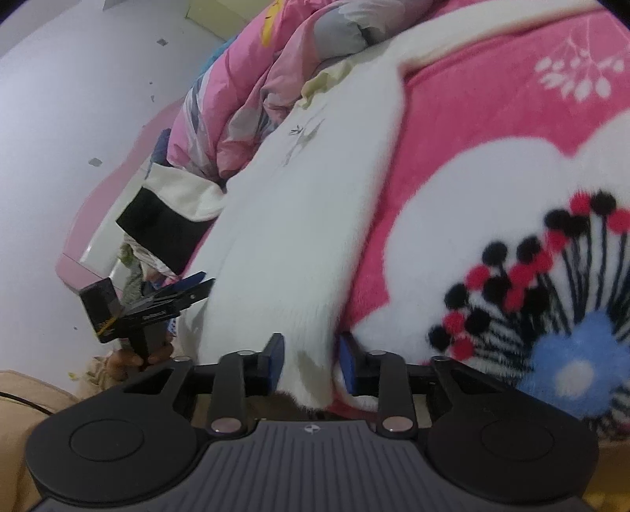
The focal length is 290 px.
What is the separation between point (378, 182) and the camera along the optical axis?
0.184 meters

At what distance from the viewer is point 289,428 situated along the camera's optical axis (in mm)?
57

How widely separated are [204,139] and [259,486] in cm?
85.9

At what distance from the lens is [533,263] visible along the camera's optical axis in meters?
0.087

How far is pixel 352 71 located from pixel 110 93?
71.62 inches

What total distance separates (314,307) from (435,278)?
0.073m

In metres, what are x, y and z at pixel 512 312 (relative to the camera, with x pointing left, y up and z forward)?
(-0.073, -0.015, 0.089)

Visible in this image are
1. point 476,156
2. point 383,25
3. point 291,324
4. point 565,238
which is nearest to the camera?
point 565,238

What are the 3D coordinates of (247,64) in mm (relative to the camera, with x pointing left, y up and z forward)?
(160, 499, 574)

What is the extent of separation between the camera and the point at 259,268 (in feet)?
0.843

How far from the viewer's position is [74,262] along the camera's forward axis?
1.165 m

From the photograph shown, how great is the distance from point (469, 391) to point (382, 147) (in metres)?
0.176

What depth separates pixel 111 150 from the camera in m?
1.332

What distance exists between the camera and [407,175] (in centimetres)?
17.8

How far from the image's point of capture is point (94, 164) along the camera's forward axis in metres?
1.265

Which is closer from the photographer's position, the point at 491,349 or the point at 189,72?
the point at 491,349

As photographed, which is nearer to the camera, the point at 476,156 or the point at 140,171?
the point at 476,156
